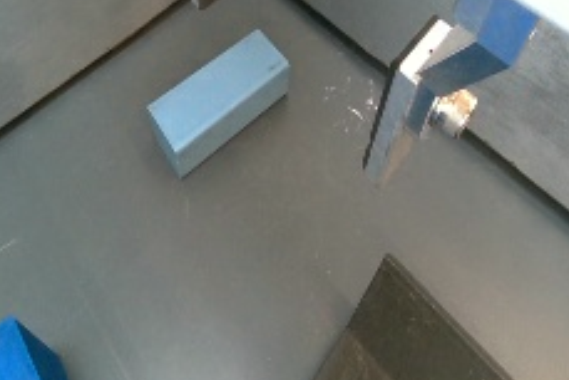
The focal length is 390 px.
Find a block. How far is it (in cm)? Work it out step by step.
Position in the image: (217, 100)
Edge pixels: (162, 143), (280, 52)
Size in the image = √((280 − 162)² + (143 − 52)²) = 149 px
Real size ≈ 10.2 cm
Depth = focal length × real size ÷ size in the image = 390 × 10.2 ÷ 149 = 26.7 cm
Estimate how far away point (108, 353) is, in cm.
22.0
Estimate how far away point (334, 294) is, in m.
0.236
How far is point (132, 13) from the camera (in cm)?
33.4
